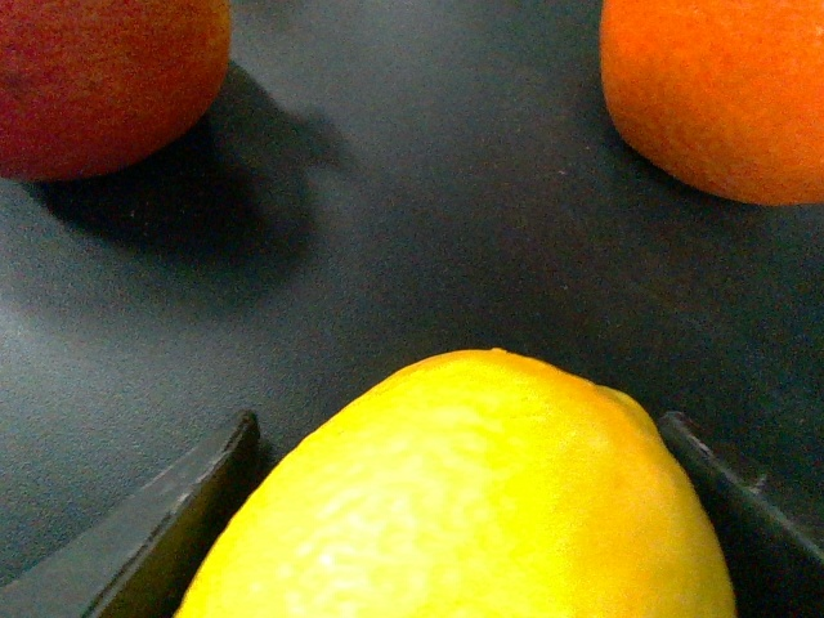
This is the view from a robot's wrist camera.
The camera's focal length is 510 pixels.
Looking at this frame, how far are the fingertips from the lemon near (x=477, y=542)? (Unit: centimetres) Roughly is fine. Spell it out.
Five centimetres.

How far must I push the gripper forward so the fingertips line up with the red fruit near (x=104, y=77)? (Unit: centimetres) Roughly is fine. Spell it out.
Two centimetres.

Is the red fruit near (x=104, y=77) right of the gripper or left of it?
Left.

